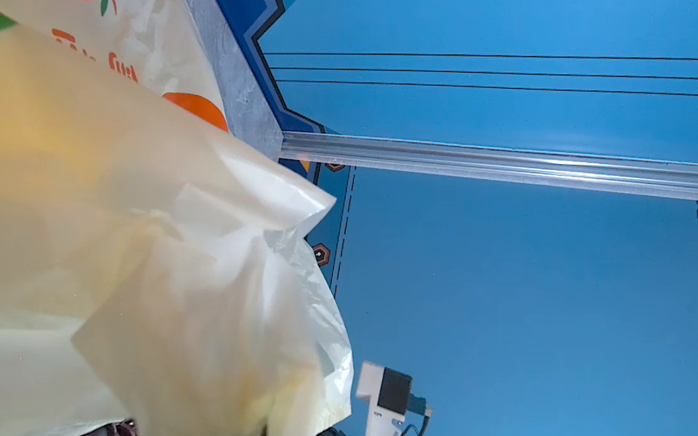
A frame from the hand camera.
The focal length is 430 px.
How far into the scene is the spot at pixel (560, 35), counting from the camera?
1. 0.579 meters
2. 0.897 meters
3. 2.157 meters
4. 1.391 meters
1. 0.579 meters
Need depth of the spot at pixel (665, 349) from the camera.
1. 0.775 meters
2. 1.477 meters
1. 0.775 meters
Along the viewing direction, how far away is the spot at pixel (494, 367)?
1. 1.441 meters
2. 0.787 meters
2. 0.787 meters
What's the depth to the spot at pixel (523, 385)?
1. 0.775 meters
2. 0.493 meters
1. 0.775 meters
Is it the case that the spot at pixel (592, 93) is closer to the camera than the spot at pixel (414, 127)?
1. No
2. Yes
2. Yes
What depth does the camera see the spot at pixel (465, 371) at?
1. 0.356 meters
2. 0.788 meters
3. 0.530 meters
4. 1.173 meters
2. 0.788 meters
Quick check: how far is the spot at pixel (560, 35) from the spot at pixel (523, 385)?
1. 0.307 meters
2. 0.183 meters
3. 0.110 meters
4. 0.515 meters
4. 0.515 meters
